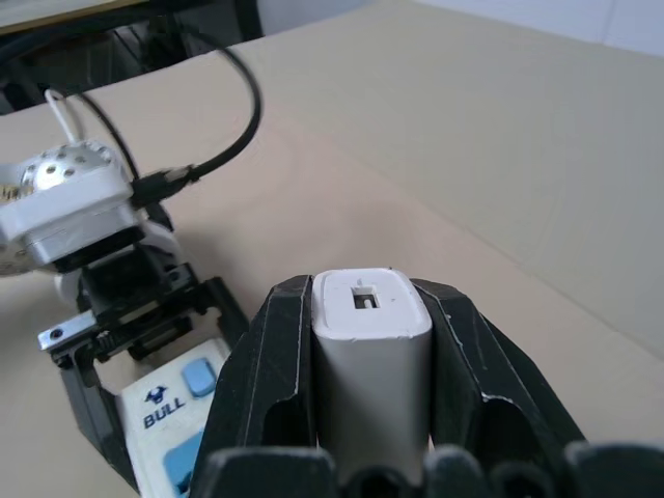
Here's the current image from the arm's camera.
Is it untrue that the white power strip is not right of the white charger?
no
Which of the blue switch or the white charger would come nearer the other if slid rightward in the camera's view?
the blue switch
At a constant speed, which of the white charger or the white power strip would the camera reach later if heading straight for it?
the white power strip
